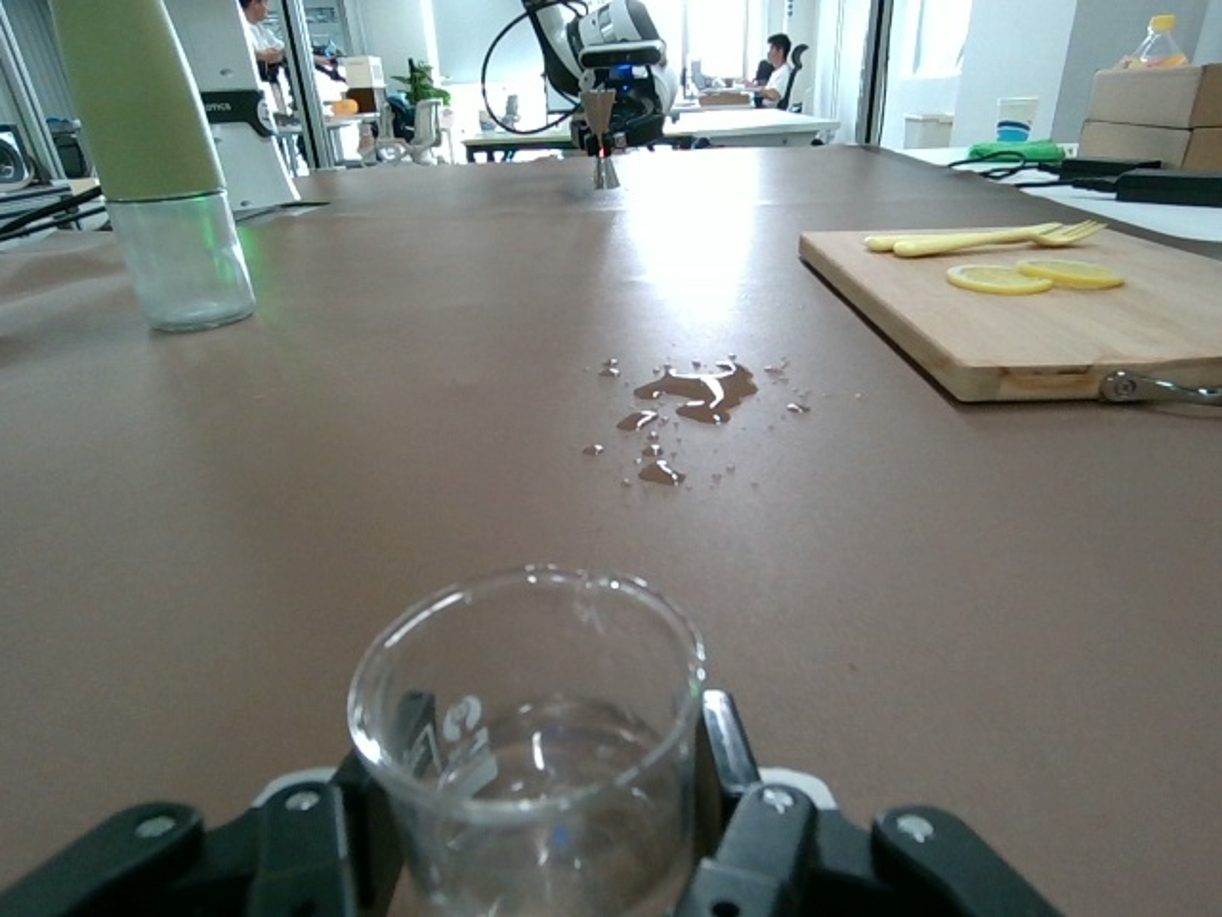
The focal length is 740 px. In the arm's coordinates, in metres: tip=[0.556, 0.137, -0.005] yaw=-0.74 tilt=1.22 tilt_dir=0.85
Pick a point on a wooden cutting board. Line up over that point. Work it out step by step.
Wooden cutting board: pixel (1045, 344)
Spot straight below the gripper: (567, 730)
Error right in the picture ≈ 0.212 m
Error up in the picture ≈ 0.202 m
Picture right, in the arm's axes = (cos(yaw), sin(yaw)) = (cos(-0.74), sin(-0.74)) = (0.738, -0.674)
Picture up, in the arm's axes = (-sin(yaw), cos(yaw)) = (0.674, 0.738)
Move = error right × picture right + error up × picture up = 0.212 × (0.738, -0.674) + 0.202 × (0.674, 0.738) = (0.293, 0.006) m
Target = tip + move = (0.556, 0.137) + (0.293, 0.006) = (0.849, 0.143) m
Length of the move = √(0.293² + 0.006²) = 0.293 m
Lined up before the move (within 0.02 m)? 0.293 ≥ 0.02, so no
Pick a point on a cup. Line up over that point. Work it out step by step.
Cup: pixel (524, 711)
Spot straight below the gripper: (567, 730)
Error right in the picture ≈ -0.008 m
Error up in the picture ≈ -0.006 m (as if seen from straight overhead; perspective puts the point's pixel above the landing spot)
Picture right, in the arm's axes = (cos(yaw), sin(yaw)) = (cos(-0.74), sin(-0.74)) = (0.738, -0.674)
Picture up, in the arm's axes = (-sin(yaw), cos(yaw)) = (0.674, 0.738)
Move = error right × picture right + error up × picture up = -0.008 × (0.738, -0.674) + (-0.006) × (0.674, 0.738) = (-0.010, 0.001) m
Target = tip + move = (0.556, 0.137) + (-0.010, 0.001) = (0.546, 0.138) m
Length of the move = √((-0.010)² + 0.001²) = 0.010 m
Lined up before the move (within 0.02 m)? 0.010 < 0.02, so yes
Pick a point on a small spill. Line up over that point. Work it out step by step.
Small spill: pixel (655, 472)
Spot straight below the gripper: (567, 730)
Error right in the picture ≈ 0.027 m
Error up in the picture ≈ 0.129 m
Picture right, in the arm's axes = (cos(yaw), sin(yaw)) = (cos(-0.74), sin(-0.74)) = (0.738, -0.674)
Picture up, in the arm's axes = (-sin(yaw), cos(yaw)) = (0.674, 0.738)
Move = error right × picture right + error up × picture up = 0.027 × (0.738, -0.674) + 0.129 × (0.674, 0.738) = (0.107, 0.077) m
Target = tip + move = (0.556, 0.137) + (0.107, 0.077) = (0.663, 0.214) m
Length of the move = √(0.107² + 0.077²) = 0.132 m
Lined up before the move (within 0.02 m)? 0.132 ≥ 0.02, so no
